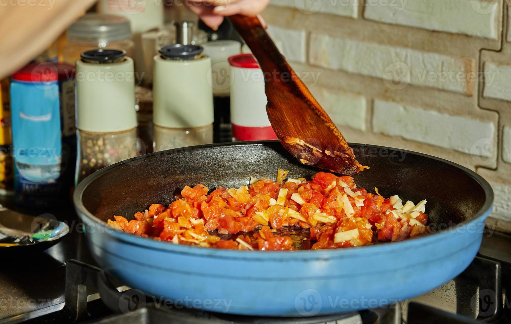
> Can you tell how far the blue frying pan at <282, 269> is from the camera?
It's 55.9 centimeters away.
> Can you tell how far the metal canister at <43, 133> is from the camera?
It's 86.4 centimeters away.
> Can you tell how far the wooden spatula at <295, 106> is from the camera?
It's 70.7 centimeters away.
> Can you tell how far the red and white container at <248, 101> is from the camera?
It's 83.1 centimeters away.
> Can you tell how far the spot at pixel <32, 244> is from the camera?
It's 76.2 centimeters away.
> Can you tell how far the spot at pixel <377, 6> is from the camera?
It's 89.1 centimeters away.
